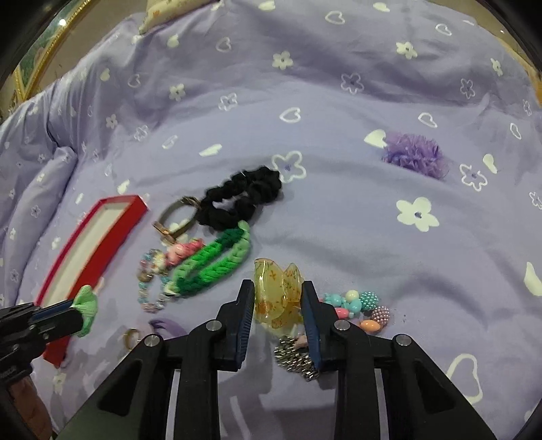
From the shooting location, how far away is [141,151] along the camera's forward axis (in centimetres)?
38.4

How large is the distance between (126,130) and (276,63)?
1.354 feet

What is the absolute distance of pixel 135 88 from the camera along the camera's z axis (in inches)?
13.41

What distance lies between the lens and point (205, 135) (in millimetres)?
329

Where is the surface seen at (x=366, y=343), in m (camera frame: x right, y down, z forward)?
(0.035, 0.043, 0.066)

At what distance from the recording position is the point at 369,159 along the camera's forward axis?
197 mm

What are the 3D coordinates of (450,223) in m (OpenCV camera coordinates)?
(0.156, -0.007, 0.137)

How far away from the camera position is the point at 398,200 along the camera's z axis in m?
0.169

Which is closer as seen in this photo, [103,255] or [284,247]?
[284,247]

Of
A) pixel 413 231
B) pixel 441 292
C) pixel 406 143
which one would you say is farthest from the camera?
pixel 406 143

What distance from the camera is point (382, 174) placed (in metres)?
0.184

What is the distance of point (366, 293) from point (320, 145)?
0.199 m

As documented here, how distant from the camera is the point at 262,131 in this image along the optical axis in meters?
0.297

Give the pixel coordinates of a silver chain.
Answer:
[295,355]

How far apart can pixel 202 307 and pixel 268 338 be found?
0.060 meters

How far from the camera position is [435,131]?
23.6 cm

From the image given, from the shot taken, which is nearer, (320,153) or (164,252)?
(164,252)

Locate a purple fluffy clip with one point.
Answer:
[413, 156]

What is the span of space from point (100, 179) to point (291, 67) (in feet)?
1.789
